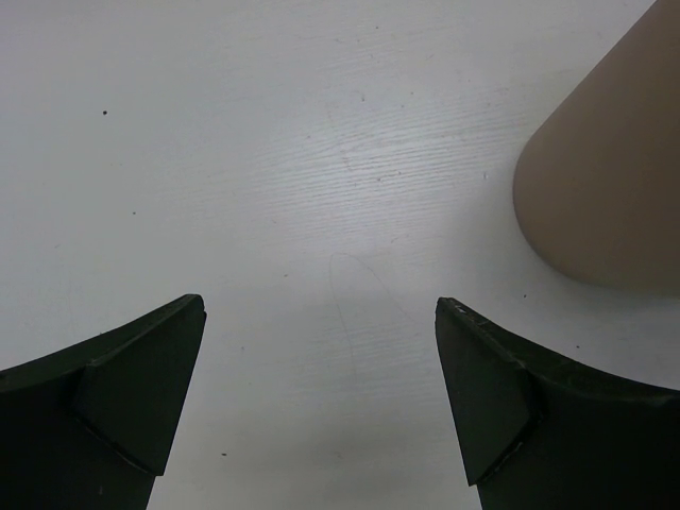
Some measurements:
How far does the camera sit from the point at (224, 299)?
37.0 centimetres.
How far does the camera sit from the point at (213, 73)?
38.0 centimetres.
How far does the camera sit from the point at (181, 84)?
38.2 centimetres.
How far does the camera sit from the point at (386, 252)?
36.0 centimetres.
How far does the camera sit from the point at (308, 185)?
36.8 centimetres.
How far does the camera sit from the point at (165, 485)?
36.8 centimetres.
